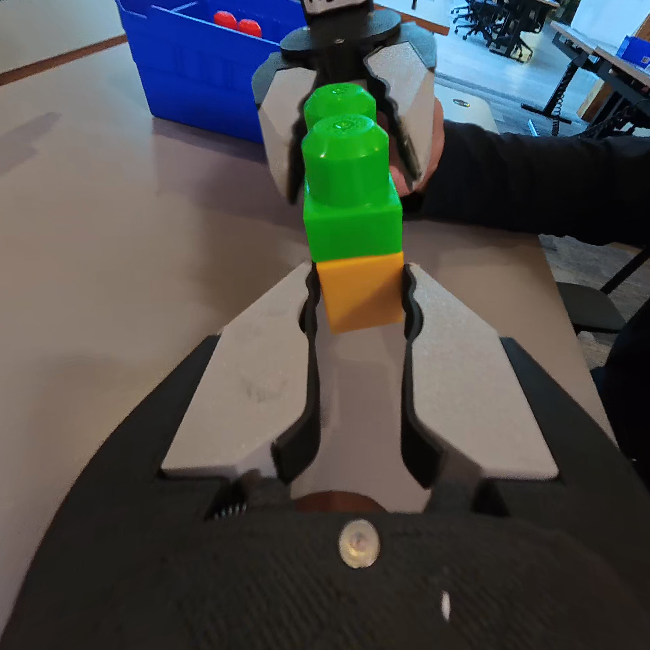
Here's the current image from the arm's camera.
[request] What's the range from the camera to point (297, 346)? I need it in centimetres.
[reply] Roughly 9.2 centimetres.
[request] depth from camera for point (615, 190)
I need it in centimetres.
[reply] I'd say 32.2 centimetres.
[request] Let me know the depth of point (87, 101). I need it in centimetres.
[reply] Point (87, 101) sits about 38.2 centimetres away.
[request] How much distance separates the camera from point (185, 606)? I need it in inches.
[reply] About 1.9 inches.
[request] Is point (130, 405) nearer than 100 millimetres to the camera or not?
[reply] No.
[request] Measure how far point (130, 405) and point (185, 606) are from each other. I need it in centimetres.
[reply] ~17.1 centimetres
